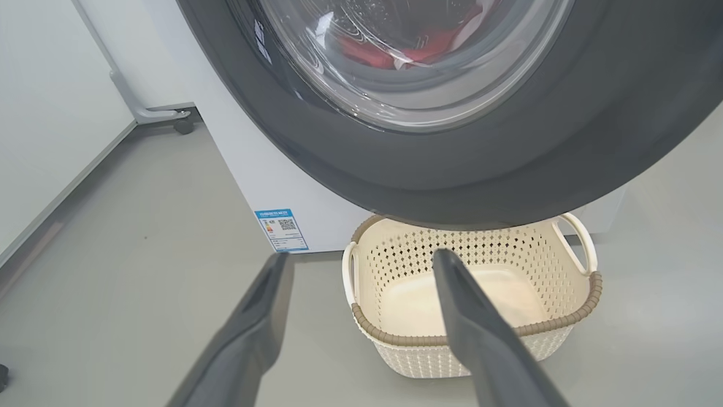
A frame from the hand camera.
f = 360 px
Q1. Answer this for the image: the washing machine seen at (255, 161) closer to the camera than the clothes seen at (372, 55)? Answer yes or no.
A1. no

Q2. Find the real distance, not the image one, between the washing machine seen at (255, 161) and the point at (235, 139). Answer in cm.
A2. 4.2

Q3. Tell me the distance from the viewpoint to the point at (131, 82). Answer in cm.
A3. 105.3

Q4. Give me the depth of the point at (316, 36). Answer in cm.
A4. 43.1

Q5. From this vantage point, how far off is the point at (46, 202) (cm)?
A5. 82.1

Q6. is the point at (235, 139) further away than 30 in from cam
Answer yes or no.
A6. no

